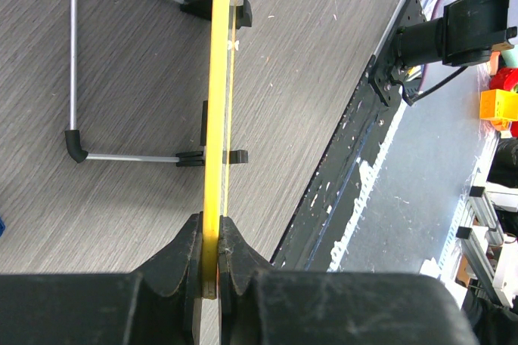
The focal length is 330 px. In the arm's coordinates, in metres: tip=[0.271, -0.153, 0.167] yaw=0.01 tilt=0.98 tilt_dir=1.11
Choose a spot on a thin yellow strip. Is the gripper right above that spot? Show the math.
Thin yellow strip: pixel (217, 29)
Spot straight below the gripper: (107, 198)
Gap right in the image ≈ -0.017 m (measured in the arm's xy plane; from this camera angle, the point appears right of the landing spot)
Gap up in the image ≈ 0.072 m
Image right, in the arm's axes = (cos(yaw), sin(yaw)) = (cos(0.01), sin(0.01)) = (1.000, 0.010)
Image up, in the arm's axes = (-sin(yaw), cos(yaw)) = (-0.010, 1.000)
Move = gap right · image right + gap up · image up = -0.017 · (1.000, 0.010) + 0.072 · (-0.010, 1.000) = (-0.018, 0.072) m
Target = tip + move = (0.271, -0.153) + (-0.018, 0.072) = (0.253, -0.081) m
Distance to move = √((-0.018)² + 0.072²) = 0.074 m
Lined up (within 0.02 m)? 0.074 ≥ 0.02, so no
